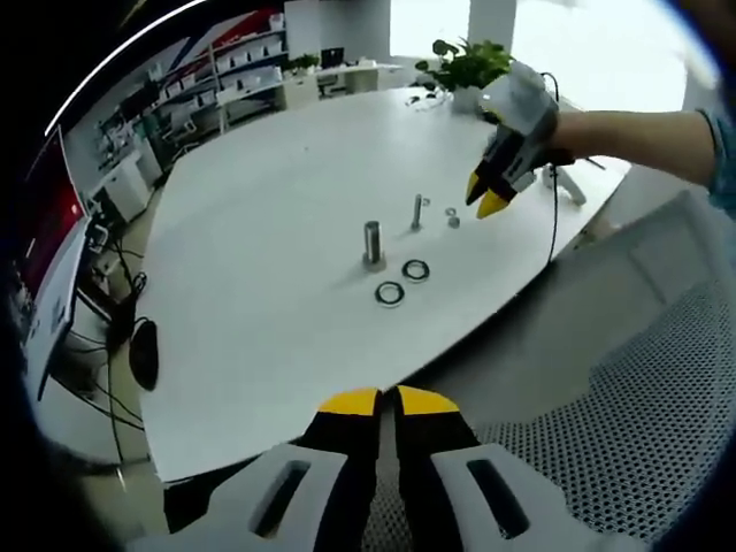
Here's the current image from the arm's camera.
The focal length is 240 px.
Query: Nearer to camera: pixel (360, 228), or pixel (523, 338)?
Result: pixel (523, 338)
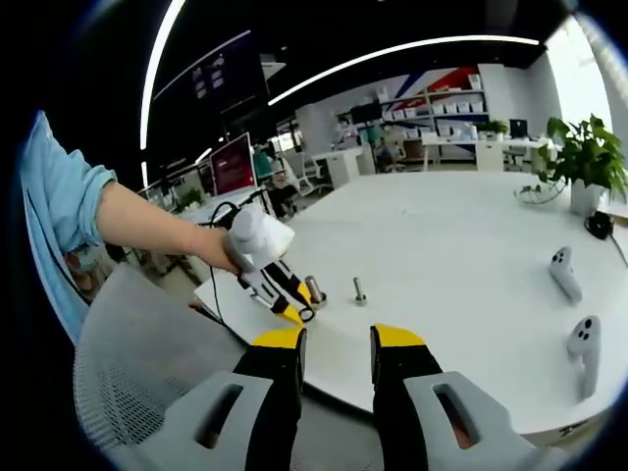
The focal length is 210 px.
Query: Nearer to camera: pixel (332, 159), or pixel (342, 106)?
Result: pixel (332, 159)
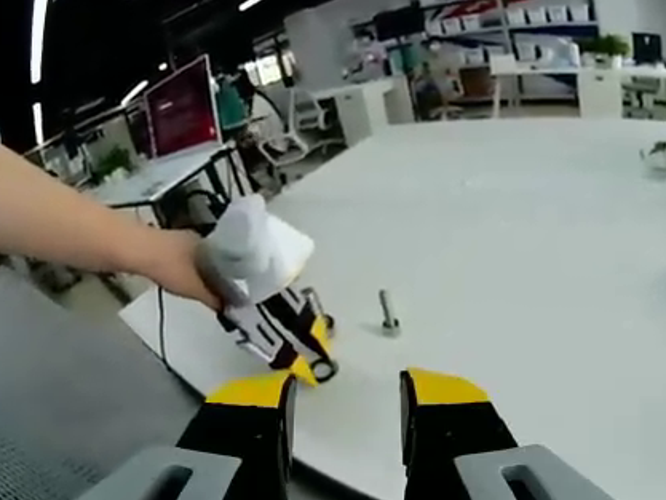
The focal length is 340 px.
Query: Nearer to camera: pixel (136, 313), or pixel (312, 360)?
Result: pixel (312, 360)
